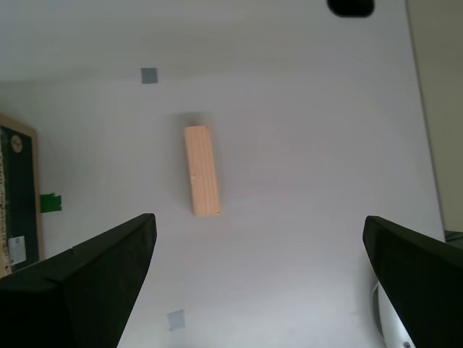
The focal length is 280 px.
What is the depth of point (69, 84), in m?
0.42
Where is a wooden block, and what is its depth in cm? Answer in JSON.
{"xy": [198, 139], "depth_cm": 38.9}
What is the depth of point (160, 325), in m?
0.42
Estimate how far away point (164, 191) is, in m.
0.43
